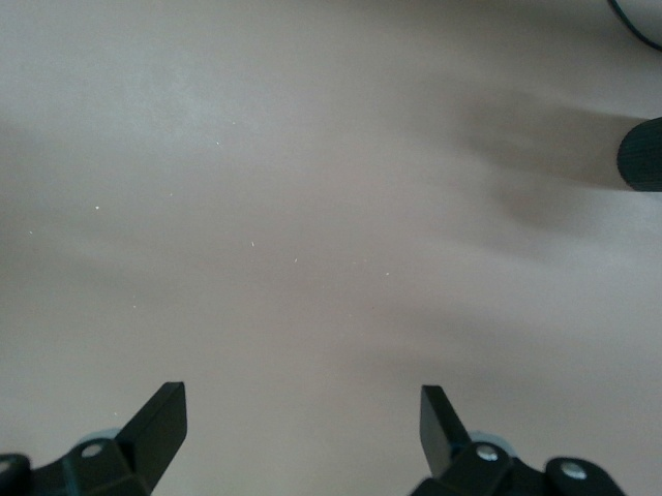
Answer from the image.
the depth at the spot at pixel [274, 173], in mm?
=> roughly 539 mm
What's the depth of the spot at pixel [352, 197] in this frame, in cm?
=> roughly 54.4 cm
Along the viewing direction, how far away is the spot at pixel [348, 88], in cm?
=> roughly 52.1 cm
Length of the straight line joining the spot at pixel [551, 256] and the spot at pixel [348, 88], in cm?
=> roughly 36.3 cm
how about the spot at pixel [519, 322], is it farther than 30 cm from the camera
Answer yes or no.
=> yes
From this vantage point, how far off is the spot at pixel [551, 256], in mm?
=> roughly 555 mm
